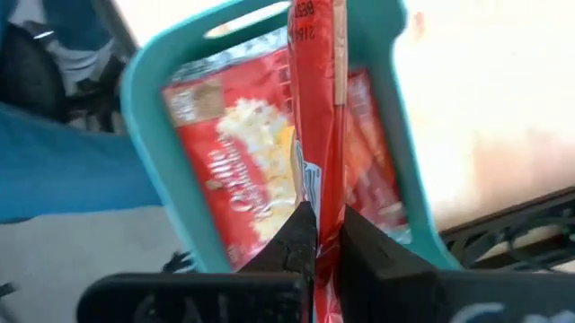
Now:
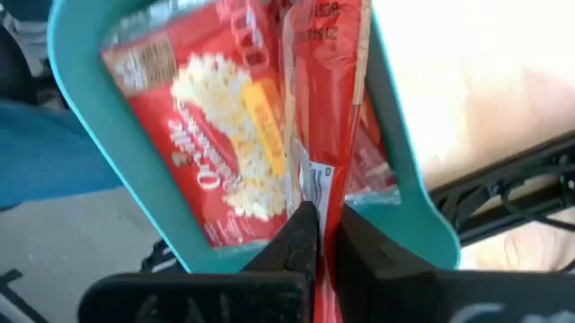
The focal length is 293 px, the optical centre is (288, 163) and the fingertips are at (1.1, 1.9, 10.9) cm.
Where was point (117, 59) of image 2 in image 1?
[173, 96]
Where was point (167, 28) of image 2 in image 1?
[220, 74]
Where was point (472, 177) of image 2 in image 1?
[479, 222]
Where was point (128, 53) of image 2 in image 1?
[184, 91]
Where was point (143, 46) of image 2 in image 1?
[197, 86]
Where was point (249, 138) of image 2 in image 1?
[281, 173]
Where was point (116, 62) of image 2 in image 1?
[172, 98]
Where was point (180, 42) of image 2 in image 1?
[229, 86]
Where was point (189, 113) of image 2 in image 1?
[230, 146]
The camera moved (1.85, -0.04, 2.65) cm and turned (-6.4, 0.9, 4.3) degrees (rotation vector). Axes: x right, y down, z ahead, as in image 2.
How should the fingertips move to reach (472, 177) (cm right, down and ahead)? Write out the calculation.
Same point in image 1: (479, 222)
Lens distortion: small
With the camera's turn undone = (479, 222) rotated by (6.4, -0.9, -4.3) degrees = (473, 174)
Shift in y = 174 - 177 = -3 px, too small to triangulate
Depth by eye ~ 30.3 cm
Right of the camera ~ 19.2 cm
Down from the camera ~ 1.5 cm
Offset = (right, down, depth) - fingertips = (19.2, 1.5, 30.3) - (1.1, 1.9, 10.9) = (18.1, -0.4, 19.4) cm
Would closing now pinch that exact spot? no
